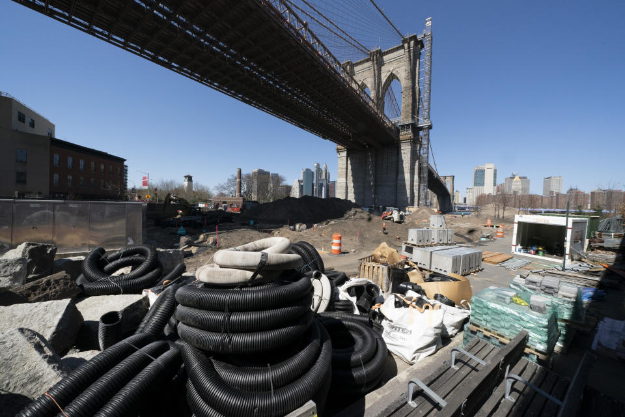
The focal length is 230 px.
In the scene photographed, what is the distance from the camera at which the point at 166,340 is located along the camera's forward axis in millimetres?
3164

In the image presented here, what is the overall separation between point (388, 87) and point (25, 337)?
183 ft

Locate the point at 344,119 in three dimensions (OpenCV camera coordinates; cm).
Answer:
(474, -1334, 3484)

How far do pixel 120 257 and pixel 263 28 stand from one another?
1953cm

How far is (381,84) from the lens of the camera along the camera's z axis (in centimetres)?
4462

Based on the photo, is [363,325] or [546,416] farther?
[363,325]

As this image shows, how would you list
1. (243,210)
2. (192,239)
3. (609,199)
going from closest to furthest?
(192,239) → (243,210) → (609,199)

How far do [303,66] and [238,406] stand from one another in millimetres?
26276

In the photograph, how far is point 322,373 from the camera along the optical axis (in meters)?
2.44

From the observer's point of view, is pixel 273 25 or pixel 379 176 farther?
pixel 379 176

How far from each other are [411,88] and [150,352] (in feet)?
153

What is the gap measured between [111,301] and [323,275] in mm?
4328

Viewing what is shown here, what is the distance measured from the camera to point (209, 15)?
56.6 ft

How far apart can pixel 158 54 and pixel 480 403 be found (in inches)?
1132

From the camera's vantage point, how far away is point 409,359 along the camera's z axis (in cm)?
379

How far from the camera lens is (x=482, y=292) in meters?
4.40

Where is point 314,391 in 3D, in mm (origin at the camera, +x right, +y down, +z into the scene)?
(23, 1828, 2314)

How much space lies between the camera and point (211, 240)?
13844 mm

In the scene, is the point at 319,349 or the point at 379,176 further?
the point at 379,176

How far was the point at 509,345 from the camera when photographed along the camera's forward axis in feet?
9.56

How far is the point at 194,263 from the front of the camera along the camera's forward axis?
9.70 metres

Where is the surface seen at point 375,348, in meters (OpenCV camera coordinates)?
(0.96, 2.11, 3.50)

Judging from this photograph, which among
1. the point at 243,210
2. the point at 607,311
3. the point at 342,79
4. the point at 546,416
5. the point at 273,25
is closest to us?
the point at 546,416
